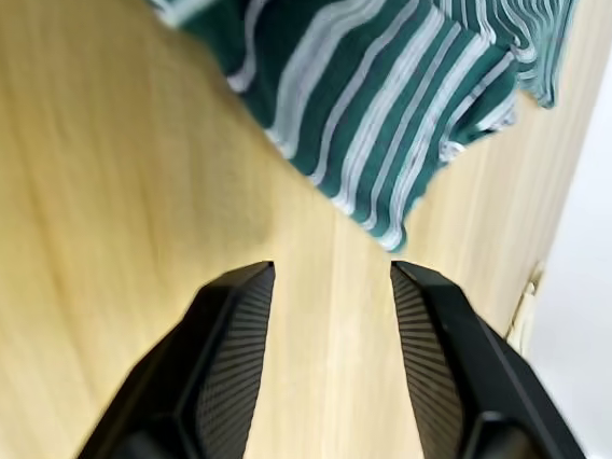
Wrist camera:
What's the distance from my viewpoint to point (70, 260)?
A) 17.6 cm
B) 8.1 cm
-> B) 8.1 cm
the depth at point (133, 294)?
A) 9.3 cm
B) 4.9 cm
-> A) 9.3 cm
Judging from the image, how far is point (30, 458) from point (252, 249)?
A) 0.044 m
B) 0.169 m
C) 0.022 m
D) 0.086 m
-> D) 0.086 m
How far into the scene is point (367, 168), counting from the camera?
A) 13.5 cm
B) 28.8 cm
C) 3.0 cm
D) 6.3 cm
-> A) 13.5 cm
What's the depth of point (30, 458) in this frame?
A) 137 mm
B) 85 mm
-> B) 85 mm
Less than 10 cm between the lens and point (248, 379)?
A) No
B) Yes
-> B) Yes
